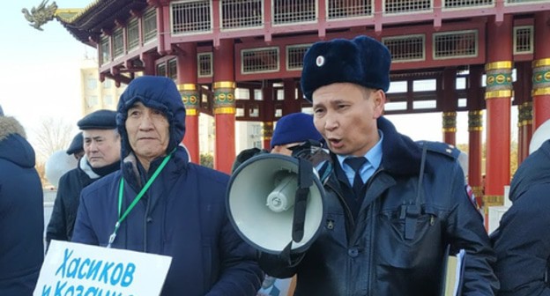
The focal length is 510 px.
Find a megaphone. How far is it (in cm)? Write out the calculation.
Pixel: (276, 203)
Endpoints: (246, 161), (308, 247)
Span in pixels = √((308 - 246)² + (247 - 161)²) = 106 px
Physical span ≈ 27.1 cm
Distance from the camera = focal length · physical span / span in pixels = 510 · 27.1 / 106 = 130.4 cm
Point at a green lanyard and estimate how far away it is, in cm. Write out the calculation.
Pixel: (135, 199)
Endpoints: (107, 247), (172, 151)
Span in pixels = √((172 - 107)² + (247 - 151)²) = 116 px
Physical span ≈ 34.6 cm
Distance from the camera = focal length · physical span / span in pixels = 510 · 34.6 / 116 = 152.1 cm
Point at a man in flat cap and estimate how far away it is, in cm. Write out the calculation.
Pixel: (86, 170)
Endpoints: (48, 244), (111, 110)
Span in pixels = √((111 - 48)² + (244 - 110)²) = 148 px
Physical span ≈ 70.2 cm
Distance from the camera = focal length · physical span / span in pixels = 510 · 70.2 / 148 = 241.9 cm
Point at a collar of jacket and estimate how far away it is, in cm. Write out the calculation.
Pixel: (397, 151)
Endpoints: (377, 120), (418, 173)
Span in pixels = √((418 - 377)² + (173 - 120)²) = 67 px
Physical span ≈ 18.2 cm
Distance from the camera = focal length · physical span / span in pixels = 510 · 18.2 / 67 = 138.5 cm
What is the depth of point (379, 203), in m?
1.383
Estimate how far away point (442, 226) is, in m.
1.350
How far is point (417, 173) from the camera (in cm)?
139.1
